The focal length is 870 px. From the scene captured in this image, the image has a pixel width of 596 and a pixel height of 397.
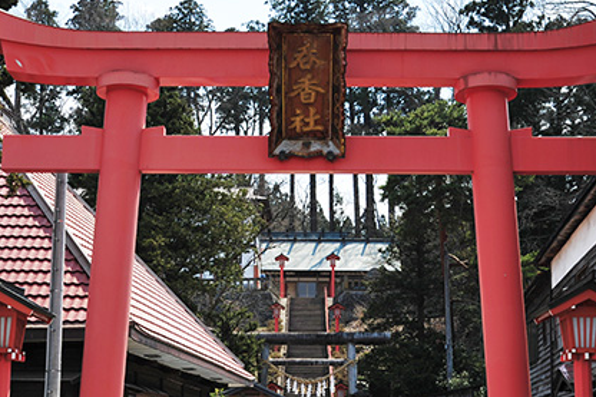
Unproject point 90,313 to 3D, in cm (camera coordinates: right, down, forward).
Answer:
(-281, 155, 1173)

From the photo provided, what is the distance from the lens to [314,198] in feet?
233

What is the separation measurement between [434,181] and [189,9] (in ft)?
77.7

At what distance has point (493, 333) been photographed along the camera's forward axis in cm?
1171

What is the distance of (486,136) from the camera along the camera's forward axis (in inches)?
484

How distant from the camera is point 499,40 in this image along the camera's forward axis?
12.6 m

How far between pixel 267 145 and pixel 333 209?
5964 cm

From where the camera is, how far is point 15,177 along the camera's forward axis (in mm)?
14079

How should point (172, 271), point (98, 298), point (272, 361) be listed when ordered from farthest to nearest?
point (272, 361)
point (172, 271)
point (98, 298)

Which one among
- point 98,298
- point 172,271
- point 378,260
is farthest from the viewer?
point 378,260

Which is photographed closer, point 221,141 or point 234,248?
point 221,141

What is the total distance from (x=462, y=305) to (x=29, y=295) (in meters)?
29.6

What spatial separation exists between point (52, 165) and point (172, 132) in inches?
687

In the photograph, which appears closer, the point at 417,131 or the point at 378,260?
the point at 417,131

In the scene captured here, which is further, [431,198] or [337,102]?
[431,198]

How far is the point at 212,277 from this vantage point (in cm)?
3103

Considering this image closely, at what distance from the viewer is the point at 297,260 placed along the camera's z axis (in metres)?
58.8

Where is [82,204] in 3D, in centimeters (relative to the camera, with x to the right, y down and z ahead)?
(-559, 16, 2264)

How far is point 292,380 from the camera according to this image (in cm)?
3727

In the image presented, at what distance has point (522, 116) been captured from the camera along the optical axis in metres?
40.3

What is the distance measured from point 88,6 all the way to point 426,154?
134 feet

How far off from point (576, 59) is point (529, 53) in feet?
2.24

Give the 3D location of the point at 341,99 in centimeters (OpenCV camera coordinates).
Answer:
(61, -138, 1229)
